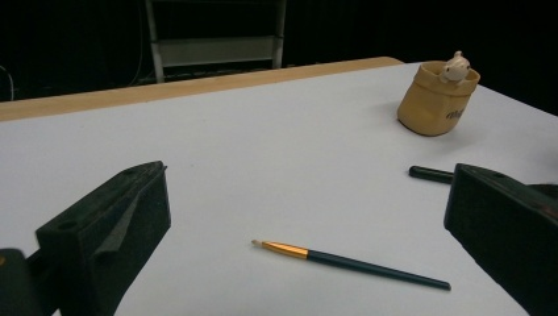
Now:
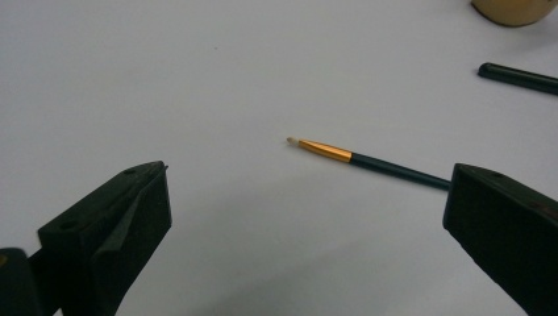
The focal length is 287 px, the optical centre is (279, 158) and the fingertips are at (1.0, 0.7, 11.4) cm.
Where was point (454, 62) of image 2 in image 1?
[389, 166]
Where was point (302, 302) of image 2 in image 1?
out of view
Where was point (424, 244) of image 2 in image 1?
out of view
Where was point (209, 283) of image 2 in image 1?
out of view
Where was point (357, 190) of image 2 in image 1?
[315, 284]
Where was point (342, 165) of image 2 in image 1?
[301, 262]
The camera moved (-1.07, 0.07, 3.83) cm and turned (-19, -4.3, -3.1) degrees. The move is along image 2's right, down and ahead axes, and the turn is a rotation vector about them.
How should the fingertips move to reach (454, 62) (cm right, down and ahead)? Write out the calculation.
Match in image 1: (389, 166)
Lens distortion: small
With the camera's turn undone = (389, 166) rotated by (19, 4.3, 3.1) degrees = (422, 74)
Disparity in x = 422 - 454 = -32 px
Pixels from centre = 422 - 279 = 143 px
Depth = (focal length * move right - pixels from centre * move ahead) / disparity = (287 * (-1.07) - 143 * 3.83) / (-32) = (-307.09 - 547.69) / (-32) = -854.78 / (-32) = 26.7 cm
Right of the camera: about 16.5 cm
Down from the camera: about -9.0 cm
Offset = (right, down, depth) - fingertips = (16.5, -9.0, 26.7) - (1.0, 0.7, 11.4) = (15.5, -9.7, 15.3) cm
Is that point where the fingertips would close? no
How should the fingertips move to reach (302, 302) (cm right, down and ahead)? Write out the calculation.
Match in image 1: out of view, so can't triangulate
Depth: about 14.3 cm
Right of the camera = (x - centre x) * depth / focal length = (302 - 279) * 14.3 / 287 = 1.1 cm
Down from the camera = (y - centre y) * depth / focal length = (302 - 158) * 14.3 / 287 = 7.2 cm
Offset = (right, down, depth) - fingertips = (1.1, 7.2, 14.3) - (1.0, 0.7, 11.4) = (0.1, 6.5, 2.9) cm
Is that point where the fingertips would close? no
